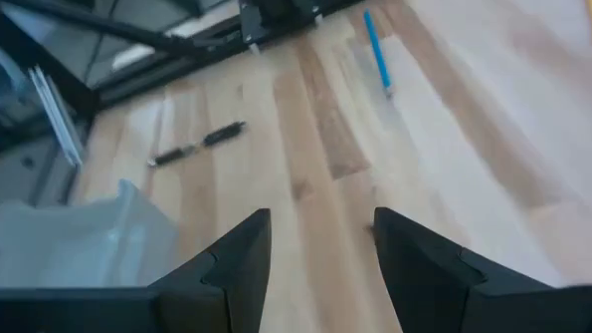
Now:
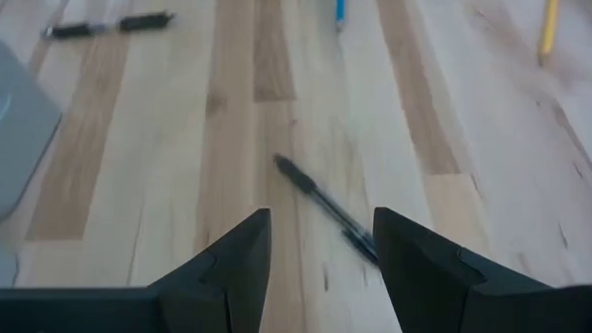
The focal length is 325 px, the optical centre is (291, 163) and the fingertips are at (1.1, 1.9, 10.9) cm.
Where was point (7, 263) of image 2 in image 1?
out of view
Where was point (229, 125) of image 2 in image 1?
[316, 204]
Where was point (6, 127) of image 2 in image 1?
[145, 251]
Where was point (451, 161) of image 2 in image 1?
[544, 190]
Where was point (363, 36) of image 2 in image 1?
[414, 94]
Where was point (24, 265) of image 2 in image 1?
out of view
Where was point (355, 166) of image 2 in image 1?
[447, 215]
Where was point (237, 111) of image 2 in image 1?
[320, 190]
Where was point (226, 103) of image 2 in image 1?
[308, 186]
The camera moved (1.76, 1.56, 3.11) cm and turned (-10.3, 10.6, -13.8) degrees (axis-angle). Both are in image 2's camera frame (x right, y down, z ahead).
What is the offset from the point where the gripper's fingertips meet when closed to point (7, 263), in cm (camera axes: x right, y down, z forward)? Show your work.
Same point in image 1: out of view, so can't triangulate
Depth by eye ~ 22.9 cm
Right of the camera ~ -20.3 cm
Down from the camera ~ 7.1 cm
From the fingertips = (right, down, depth) - fingertips = (-20.3, 7.1, 22.9) - (1.1, 1.9, 10.9) = (-21.4, 5.2, 12.0) cm
Between the fingers? no
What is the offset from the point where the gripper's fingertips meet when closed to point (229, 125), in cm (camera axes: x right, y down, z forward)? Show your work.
Same point in image 1: (316, 204)
Lens distortion: small
Without the rotation = (316, 204) rotated by (10.3, -10.6, 13.8) degrees = (253, 143)
Disparity in x = 253 - 229 = 24 px
Pixels from centre = 253 - 291 = -38 px
Depth = (focal length * move right - pixels from centre * move ahead) / disparity = (325 * 1.76 - (-38) * 3.11) / 24 = (572 - (-118.18)) / 24 = 690.18 / 24 = 28.8 cm
Right of the camera = (x - centre x) * depth / focal length = (229 - 291) * 28.8 / 325 = -5.5 cm
Down from the camera = (y - centre y) * depth / focal length = (125 - 163) * 28.8 / 325 = -3.4 cm
From the fingertips = (right, down, depth) - fingertips = (-5.5, -3.4, 28.8) - (1.1, 1.9, 10.9) = (-6.6, -5.3, 17.9) cm
Between the fingers? no
